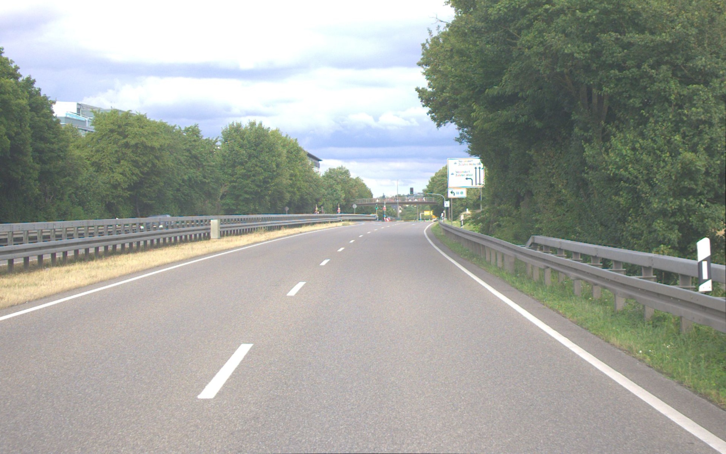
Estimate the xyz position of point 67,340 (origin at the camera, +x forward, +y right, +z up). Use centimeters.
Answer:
(1445, -327, -131)

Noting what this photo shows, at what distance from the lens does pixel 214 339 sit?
14550mm

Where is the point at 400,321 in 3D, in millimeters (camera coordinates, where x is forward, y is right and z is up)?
(17092, 529, -1295)

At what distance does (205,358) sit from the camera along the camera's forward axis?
42.0 feet

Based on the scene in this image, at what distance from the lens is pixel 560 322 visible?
55.8 ft

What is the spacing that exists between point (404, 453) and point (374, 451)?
0.79ft

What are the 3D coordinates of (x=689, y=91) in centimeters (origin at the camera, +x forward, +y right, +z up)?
(2479, 630, 248)

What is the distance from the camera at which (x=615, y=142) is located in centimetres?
2927

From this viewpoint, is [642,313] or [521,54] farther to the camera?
[521,54]

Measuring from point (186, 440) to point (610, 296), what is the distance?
13.2 m

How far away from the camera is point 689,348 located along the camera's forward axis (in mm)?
13682

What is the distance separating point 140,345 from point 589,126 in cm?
2049

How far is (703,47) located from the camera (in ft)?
81.9

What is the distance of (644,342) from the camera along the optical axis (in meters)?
13.9

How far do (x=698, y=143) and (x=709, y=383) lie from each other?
14226mm

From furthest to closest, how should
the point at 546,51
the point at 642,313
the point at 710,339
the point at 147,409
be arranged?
the point at 546,51, the point at 642,313, the point at 710,339, the point at 147,409

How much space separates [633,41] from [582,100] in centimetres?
617

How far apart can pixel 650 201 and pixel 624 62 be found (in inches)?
113

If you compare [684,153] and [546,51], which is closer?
[684,153]

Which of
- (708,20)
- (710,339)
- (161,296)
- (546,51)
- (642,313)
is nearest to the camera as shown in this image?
(710,339)

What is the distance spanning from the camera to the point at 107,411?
9.50 meters

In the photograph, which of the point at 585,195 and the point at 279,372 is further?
the point at 585,195

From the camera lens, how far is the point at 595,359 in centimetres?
1285
